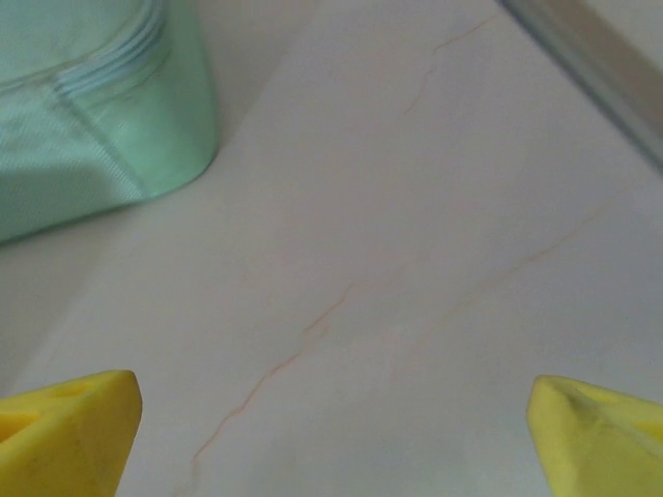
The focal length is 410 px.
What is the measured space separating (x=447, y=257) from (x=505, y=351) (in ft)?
0.171

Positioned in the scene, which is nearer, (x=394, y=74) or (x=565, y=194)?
(x=565, y=194)

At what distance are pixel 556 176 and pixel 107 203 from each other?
0.812ft

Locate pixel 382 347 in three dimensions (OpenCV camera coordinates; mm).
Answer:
(25, 46, 188)

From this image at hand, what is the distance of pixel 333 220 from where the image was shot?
0.222 m

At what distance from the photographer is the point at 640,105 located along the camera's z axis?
24.4 cm

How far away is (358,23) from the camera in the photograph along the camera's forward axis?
0.301 meters

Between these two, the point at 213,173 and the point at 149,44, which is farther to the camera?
the point at 213,173

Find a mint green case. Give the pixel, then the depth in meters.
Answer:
(94,115), 0.177 meters

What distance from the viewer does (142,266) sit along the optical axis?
0.713 feet

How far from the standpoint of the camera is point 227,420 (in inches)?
7.00

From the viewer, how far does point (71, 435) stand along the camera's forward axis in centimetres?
7.2

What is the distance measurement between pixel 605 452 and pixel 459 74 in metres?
0.252

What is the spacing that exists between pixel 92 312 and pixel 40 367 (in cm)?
3.3

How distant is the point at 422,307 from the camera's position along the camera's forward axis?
0.640ft

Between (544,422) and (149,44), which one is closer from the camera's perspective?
(544,422)

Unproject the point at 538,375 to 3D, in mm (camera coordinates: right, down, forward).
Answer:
(92, 56, 176)

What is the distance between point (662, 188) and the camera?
0.705 feet
